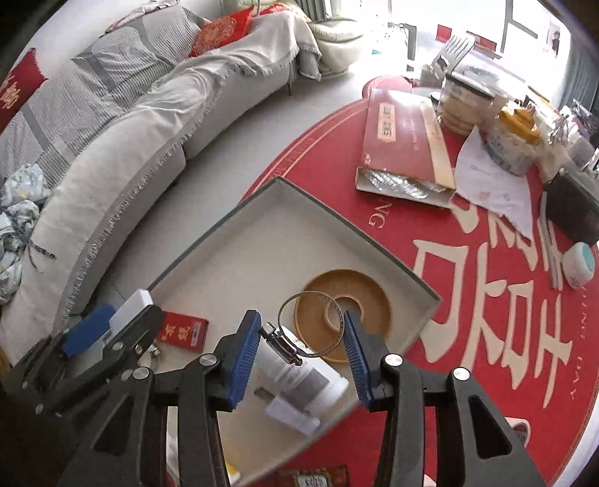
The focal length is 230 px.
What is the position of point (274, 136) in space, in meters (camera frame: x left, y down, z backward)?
(0.132, -0.557, -1.109)

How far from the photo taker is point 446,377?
0.201 feet

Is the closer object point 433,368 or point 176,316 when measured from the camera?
point 433,368

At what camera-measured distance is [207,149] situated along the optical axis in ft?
3.690

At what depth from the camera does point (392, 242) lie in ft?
0.756

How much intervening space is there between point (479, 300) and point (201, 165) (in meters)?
1.206

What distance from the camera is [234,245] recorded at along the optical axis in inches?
9.88

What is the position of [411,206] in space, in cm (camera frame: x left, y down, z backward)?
(-13.3, -4.6, -25.1)

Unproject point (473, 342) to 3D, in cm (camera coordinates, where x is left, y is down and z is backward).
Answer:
(-17.0, 9.4, -16.3)

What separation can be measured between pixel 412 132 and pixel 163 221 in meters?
0.995

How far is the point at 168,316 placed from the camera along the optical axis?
0.677 feet

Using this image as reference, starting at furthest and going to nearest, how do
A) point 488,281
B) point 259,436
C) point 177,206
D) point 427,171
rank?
point 177,206 → point 427,171 → point 488,281 → point 259,436

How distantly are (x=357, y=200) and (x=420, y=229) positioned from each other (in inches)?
3.18

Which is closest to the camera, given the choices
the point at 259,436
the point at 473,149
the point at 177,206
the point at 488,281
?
the point at 259,436

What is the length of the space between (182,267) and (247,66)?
100.6 cm

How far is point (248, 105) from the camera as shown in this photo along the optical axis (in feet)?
3.272

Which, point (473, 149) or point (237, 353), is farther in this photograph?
point (473, 149)

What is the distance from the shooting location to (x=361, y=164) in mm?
263

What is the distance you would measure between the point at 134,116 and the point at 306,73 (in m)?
1.058

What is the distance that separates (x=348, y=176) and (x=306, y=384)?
0.794 feet

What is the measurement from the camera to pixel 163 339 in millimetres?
193

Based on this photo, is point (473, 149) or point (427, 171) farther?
point (473, 149)

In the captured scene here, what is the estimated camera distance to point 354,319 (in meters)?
0.102
